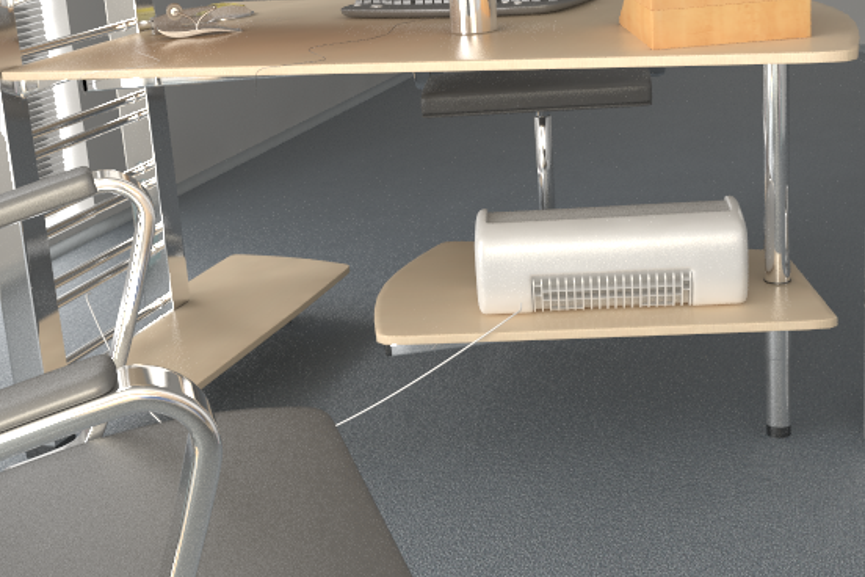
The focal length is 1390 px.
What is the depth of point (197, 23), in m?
2.629
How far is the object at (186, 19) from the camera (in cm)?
275.4
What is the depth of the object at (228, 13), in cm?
293.6
